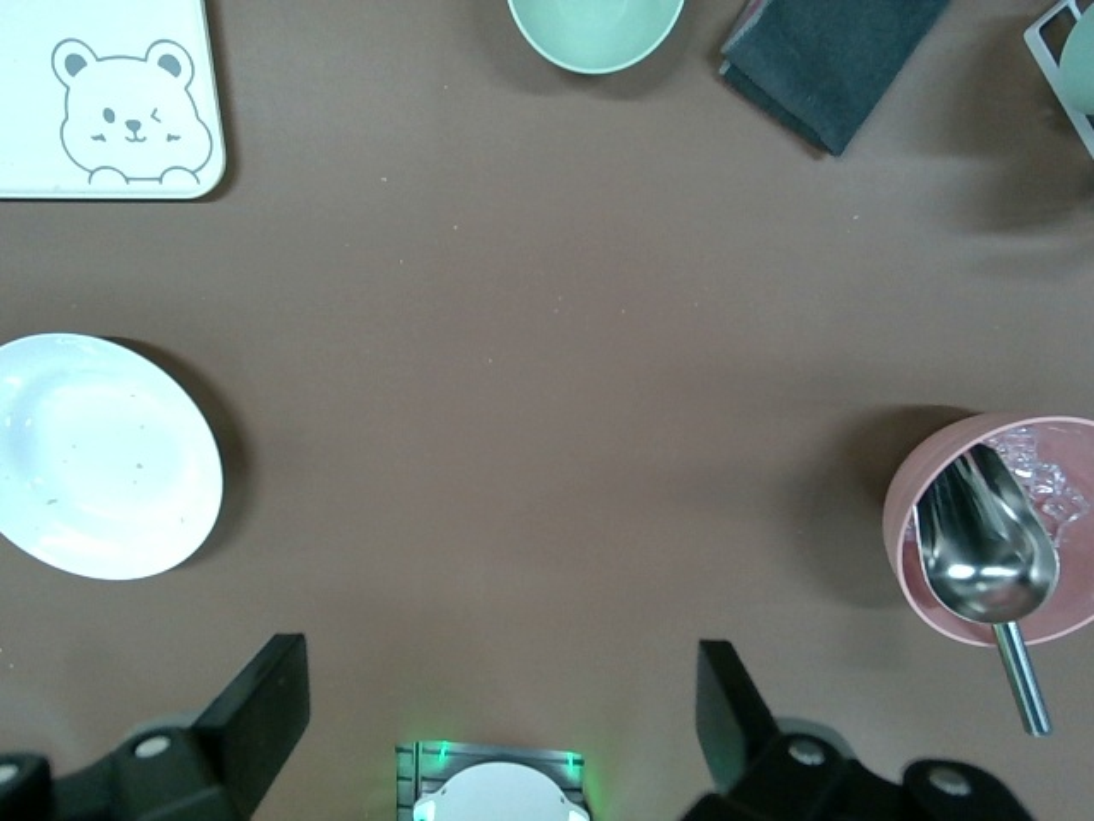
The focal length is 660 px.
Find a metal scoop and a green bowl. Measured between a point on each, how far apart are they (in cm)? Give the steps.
Metal scoop: at (988, 556), depth ≈ 53.0 cm
Green bowl: at (587, 35), depth ≈ 47.5 cm
Difference in the image plane ≈ 50.9 cm
Depth difference = 53.0 − 47.5 = 5.5 cm
Distance = √(difference in the image plane² + depth difference²) = √(50.9² + 5.5²) = 51.2 cm
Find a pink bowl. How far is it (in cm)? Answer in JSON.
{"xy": [1065, 437], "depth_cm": 52.9}
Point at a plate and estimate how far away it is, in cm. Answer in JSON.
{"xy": [111, 478], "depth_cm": 58.2}
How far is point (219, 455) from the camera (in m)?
0.58
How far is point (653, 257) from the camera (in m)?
0.53
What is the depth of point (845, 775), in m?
0.10
